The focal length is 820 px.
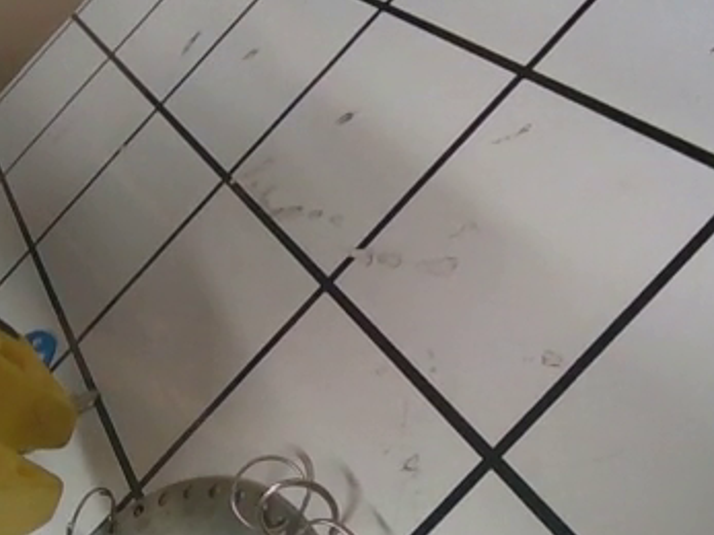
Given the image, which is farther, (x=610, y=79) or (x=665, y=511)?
(x=610, y=79)

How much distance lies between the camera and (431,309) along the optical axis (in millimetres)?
251

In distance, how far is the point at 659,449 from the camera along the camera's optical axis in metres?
0.185

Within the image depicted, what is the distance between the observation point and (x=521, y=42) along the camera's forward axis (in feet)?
0.968

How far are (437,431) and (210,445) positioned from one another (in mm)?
91

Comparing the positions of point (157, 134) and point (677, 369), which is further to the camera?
point (157, 134)

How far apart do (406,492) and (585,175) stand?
0.354 ft

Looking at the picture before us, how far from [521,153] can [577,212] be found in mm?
36

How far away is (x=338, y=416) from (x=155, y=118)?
0.793ft

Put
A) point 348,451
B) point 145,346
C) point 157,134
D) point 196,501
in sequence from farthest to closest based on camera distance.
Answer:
1. point 157,134
2. point 145,346
3. point 196,501
4. point 348,451

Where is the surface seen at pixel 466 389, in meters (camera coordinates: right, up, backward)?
(0.031, -0.035, -0.227)

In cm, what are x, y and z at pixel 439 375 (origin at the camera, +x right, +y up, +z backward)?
(2.4, -3.2, -23.6)

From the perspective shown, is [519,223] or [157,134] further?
[157,134]

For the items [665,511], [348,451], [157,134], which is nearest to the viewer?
[665,511]

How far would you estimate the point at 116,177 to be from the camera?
42.6 cm

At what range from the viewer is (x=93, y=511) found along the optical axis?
0.296m

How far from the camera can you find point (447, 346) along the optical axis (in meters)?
0.240

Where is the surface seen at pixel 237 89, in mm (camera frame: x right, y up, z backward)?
(-56, 83, -400)

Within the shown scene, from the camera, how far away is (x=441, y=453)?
0.723 feet

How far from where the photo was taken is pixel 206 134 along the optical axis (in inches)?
15.54

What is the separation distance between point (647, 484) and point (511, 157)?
122mm

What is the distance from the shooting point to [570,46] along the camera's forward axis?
279 millimetres

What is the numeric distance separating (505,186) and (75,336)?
210 millimetres
